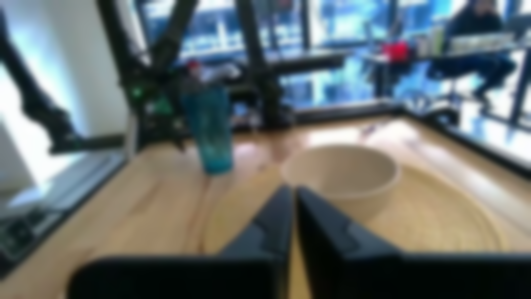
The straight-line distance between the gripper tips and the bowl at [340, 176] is 30.3 centimetres.
